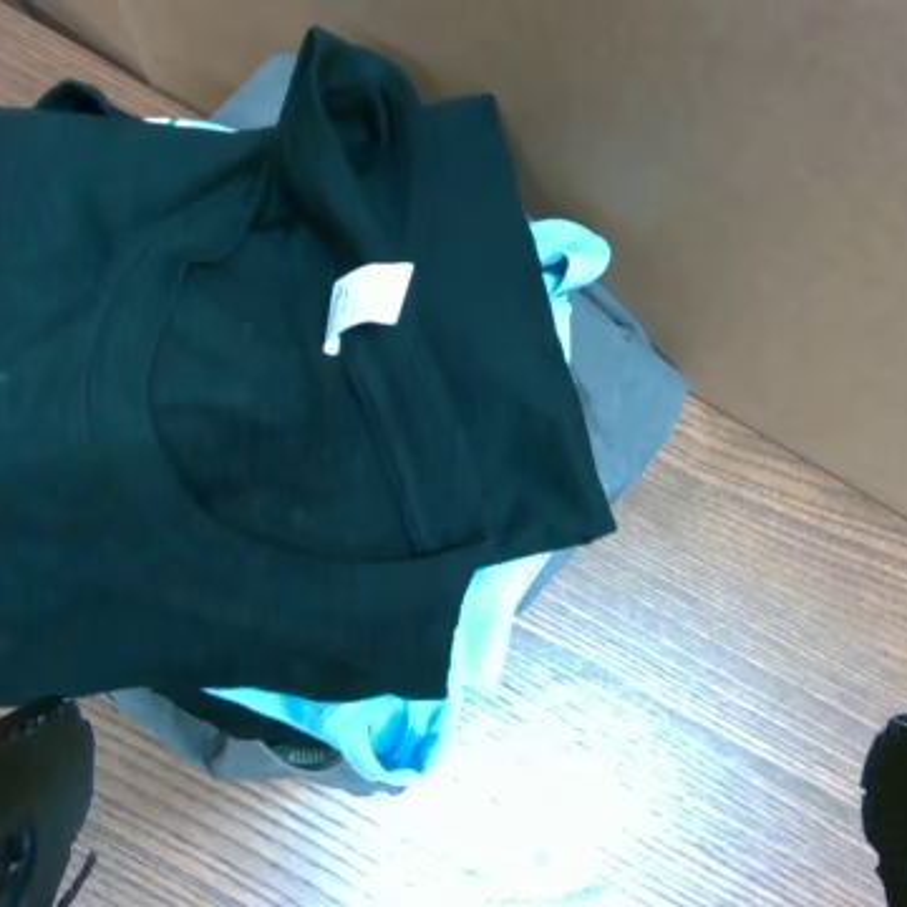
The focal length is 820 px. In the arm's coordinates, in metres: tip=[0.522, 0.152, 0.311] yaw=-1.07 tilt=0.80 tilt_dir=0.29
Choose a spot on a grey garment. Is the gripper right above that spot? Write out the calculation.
Grey garment: pixel (238, 759)
Spot straight below the gripper: (364, 735)
Gap right in the image ~ -0.044 m
Gap up in the image ~ -0.009 m
Image right, in the arm's axes = (cos(yaw), sin(yaw)) = (cos(-1.07), sin(-1.07)) = (0.480, -0.877)
Image up, in the arm's axes = (-sin(yaw), cos(yaw)) = (0.877, 0.480)
Move = gap right * image right + gap up * image up = -0.044 * (0.480, -0.877) + (-0.009) * (0.877, 0.480) = (-0.029, 0.034) m
New position = tip + move = (0.522, 0.152) + (-0.029, 0.034) = (0.493, 0.186) m
Distance to move = sqrt((-0.029)**2 + 0.034**2) = 0.045 m
Lined up (within 0.02 m)? 0.045 >= 0.02, so no
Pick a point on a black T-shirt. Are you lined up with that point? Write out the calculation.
Black T-shirt: pixel (225, 502)
Spot straight below the gripper: (364, 735)
Gap right in the image ~ -0.049 m
Gap up in the image ~ 0.070 m
Image right, in the arm's axes = (cos(yaw), sin(yaw)) = (cos(-1.07), sin(-1.07)) = (0.480, -0.877)
Image up, in the arm's axes = (-sin(yaw), cos(yaw)) = (0.877, 0.480)
Move = gap right * image right + gap up * image up = -0.049 * (0.480, -0.877) + 0.070 * (0.877, 0.480) = (0.038, 0.077) m
New position = tip + move = (0.522, 0.152) + (0.038, 0.077) = (0.560, 0.229) m
Distance to move = sqrt(0.038**2 + 0.077**2) = 0.086 m
Lined up (within 0.02 m)? 0.086 >= 0.02, so no
